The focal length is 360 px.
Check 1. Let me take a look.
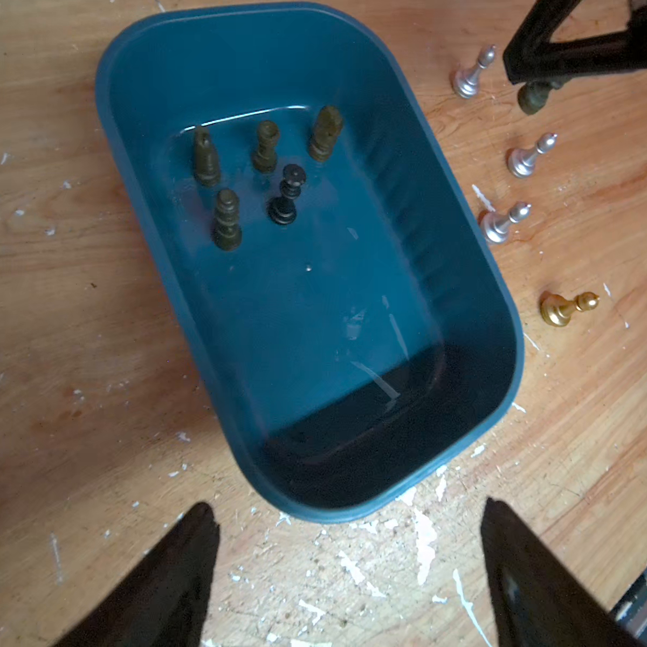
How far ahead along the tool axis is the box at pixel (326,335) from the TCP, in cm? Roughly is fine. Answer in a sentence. Along the tool axis, the box at pixel (326,335) sits beyond the tool tip by 14 cm.
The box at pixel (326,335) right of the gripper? No.
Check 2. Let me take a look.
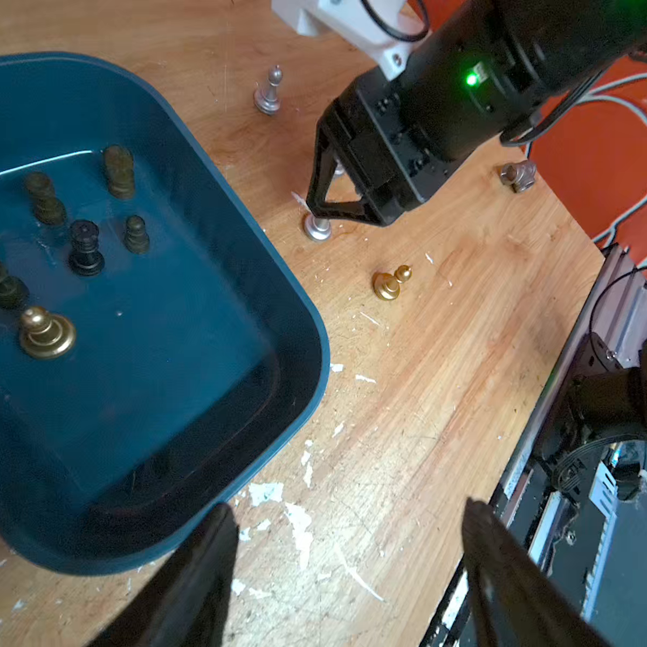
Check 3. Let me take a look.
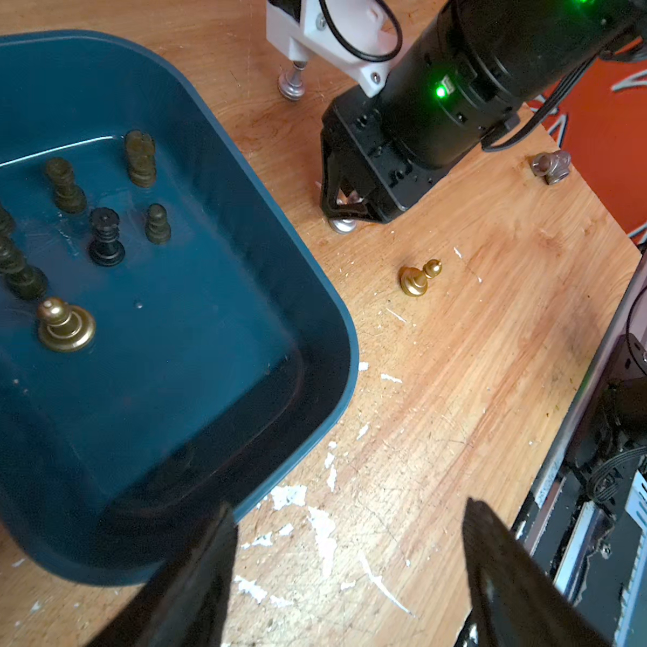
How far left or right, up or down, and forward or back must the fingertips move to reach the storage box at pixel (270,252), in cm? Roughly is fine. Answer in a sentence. Reaching the storage box at pixel (270,252) means the fingers travel 5 cm left, 2 cm up and 16 cm forward.
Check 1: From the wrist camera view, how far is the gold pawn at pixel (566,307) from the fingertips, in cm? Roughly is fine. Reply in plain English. Distance from the fingertips to the gold pawn at pixel (566,307): 26 cm.
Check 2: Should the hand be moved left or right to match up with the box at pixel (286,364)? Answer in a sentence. The box at pixel (286,364) is positioned to the gripper's left.
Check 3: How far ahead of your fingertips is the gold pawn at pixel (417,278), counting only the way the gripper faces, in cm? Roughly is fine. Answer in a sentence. The gripper's remaining advance to be level with the gold pawn at pixel (417,278) is 22 cm.
